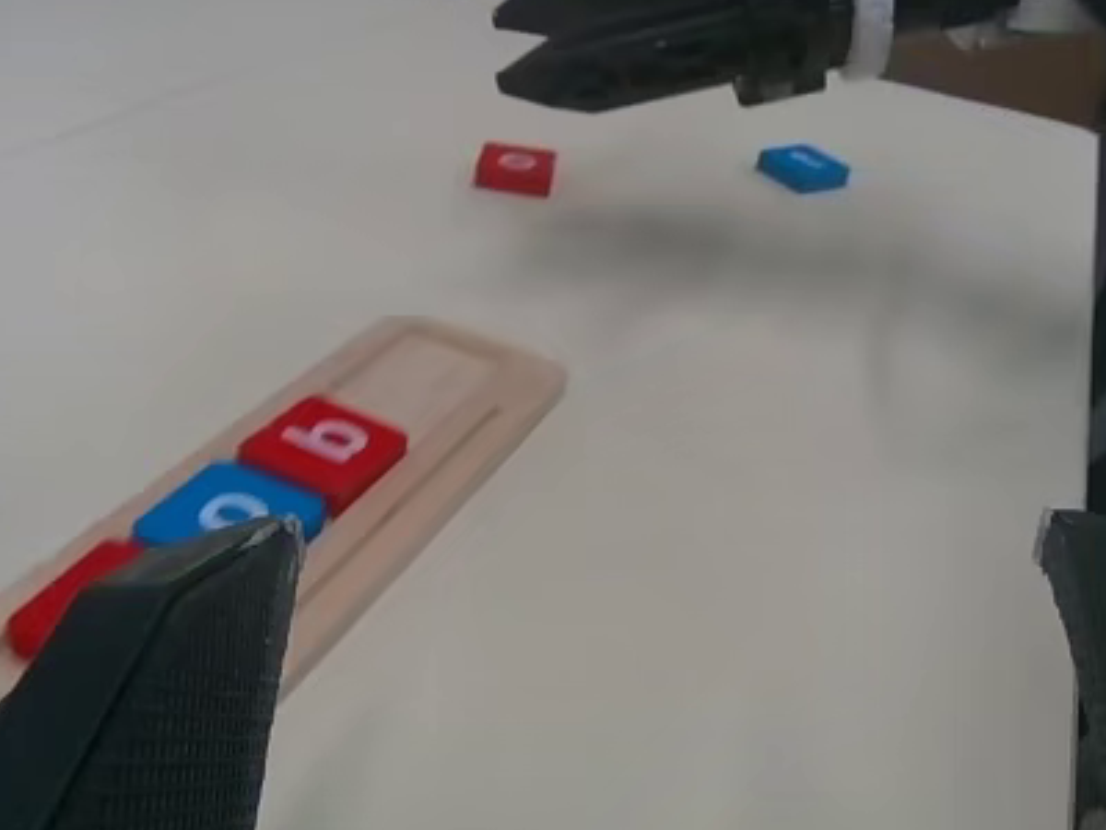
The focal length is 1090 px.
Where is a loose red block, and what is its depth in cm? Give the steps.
Pixel: (515, 172)
Opposite edges: (475, 164), (554, 175)
Size in pixels = √((554 − 475)² + (175 − 164)²) = 80 px
Actual size ≈ 3.0 cm
Depth = focal length × actual size ÷ size in pixels = 1090 × 3.0 ÷ 80 = 40.9 cm
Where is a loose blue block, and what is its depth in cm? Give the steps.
Pixel: (803, 172)
Opposite edges: (756, 168), (847, 168)
Size in pixels = 847 − 756 = 91 px
Actual size ≈ 3.7 cm
Depth = focal length × actual size ÷ size in pixels = 1090 × 3.7 ÷ 91 = 44.3 cm
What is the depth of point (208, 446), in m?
0.254
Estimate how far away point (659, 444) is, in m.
0.278
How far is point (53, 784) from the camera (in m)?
0.061
